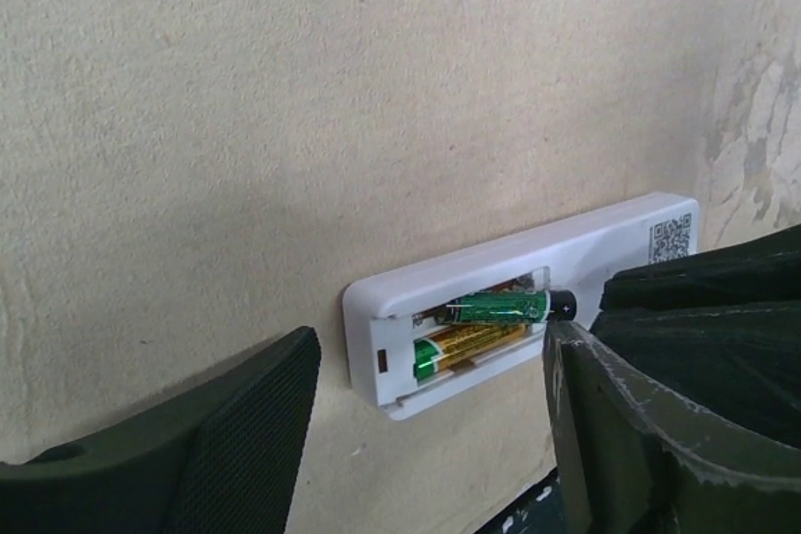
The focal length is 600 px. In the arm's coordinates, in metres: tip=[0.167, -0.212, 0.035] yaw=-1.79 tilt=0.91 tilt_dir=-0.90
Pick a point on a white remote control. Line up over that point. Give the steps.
White remote control: at (628, 229)
Going straight down, the gripper lands at: (417, 321)
Offset right in the picture ~ 0.089 m
Offset up in the picture ~ 0.015 m
Picture right, in the arm's axes = (cos(yaw), sin(yaw)) = (cos(-1.79), sin(-1.79)) = (-0.217, -0.976)
Picture up, in the arm's axes = (-sin(yaw), cos(yaw)) = (0.976, -0.217)
Move = offset right * picture right + offset up * picture up = 0.089 * (-0.217, -0.976) + 0.015 * (0.976, -0.217) = (-0.005, -0.090) m
Goal = tip + move = (0.167, -0.212) + (-0.005, -0.090) = (0.162, -0.302) m
Distance to move = sqrt((-0.005)**2 + (-0.090)**2) = 0.090 m
Already lined up (within 0.02 m)? 0.090 >= 0.02, so no
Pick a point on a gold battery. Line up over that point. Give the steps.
Gold battery: at (471, 344)
Going straight down, the gripper lands at: (417, 321)
Offset right in the picture ~ 0.021 m
Offset up in the picture ~ -0.012 m
Picture right, in the arm's axes = (cos(yaw), sin(yaw)) = (cos(-1.79), sin(-1.79)) = (-0.217, -0.976)
Picture up, in the arm's axes = (-sin(yaw), cos(yaw)) = (0.976, -0.217)
Move = offset right * picture right + offset up * picture up = 0.021 * (-0.217, -0.976) + (-0.012) * (0.976, -0.217) = (-0.016, -0.018) m
Goal = tip + move = (0.167, -0.212) + (-0.016, -0.018) = (0.151, -0.230) m
Distance to move = sqrt((-0.016)**2 + (-0.018)**2) = 0.024 m
Already lined up (within 0.02 m)? 0.024 >= 0.02, so no
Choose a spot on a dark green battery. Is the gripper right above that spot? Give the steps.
Dark green battery: at (502, 305)
Going straight down, the gripper lands at: (417, 321)
Offset right in the picture ~ 0.028 m
Offset up in the picture ~ 0.000 m
Picture right, in the arm's axes = (cos(yaw), sin(yaw)) = (cos(-1.79), sin(-1.79)) = (-0.217, -0.976)
Picture up, in the arm's axes = (-sin(yaw), cos(yaw)) = (0.976, -0.217)
Move = offset right * picture right + offset up * picture up = 0.028 * (-0.217, -0.976) + 0.000 * (0.976, -0.217) = (-0.006, -0.027) m
Goal = tip + move = (0.167, -0.212) + (-0.006, -0.027) = (0.161, -0.239) m
Distance to move = sqrt((-0.006)**2 + (-0.027)**2) = 0.028 m
Lined up (within 0.02 m)? 0.028 >= 0.02, so no
